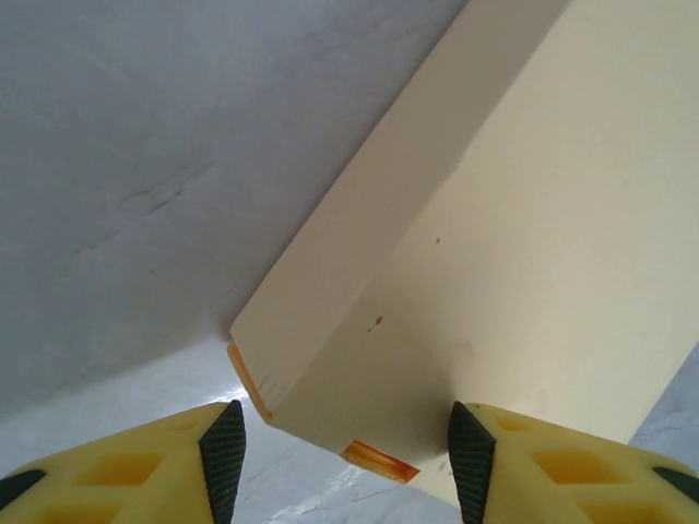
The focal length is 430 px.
What's the distance from my viewpoint to the box located at (459, 251)? Give it in m. Tell me briefly.
Maybe 0.083 metres.
Point (208, 221) vs point (309, 333): is the first one farther from the camera?
Yes.
Give me the range from the camera to point (101, 109). Give it in m. Tell me briefly.
Close to 0.090 metres.
what depth is point (26, 404) at
Give it in m. Tell me briefly.
Roughly 0.099 metres from the viewpoint.
How far back from the lens is point (352, 427)? Give it in m. Tell me briefly.
It's about 0.083 metres away.
Tell me if point (105, 271) is nearer to the camera than 0.08 metres.
No.
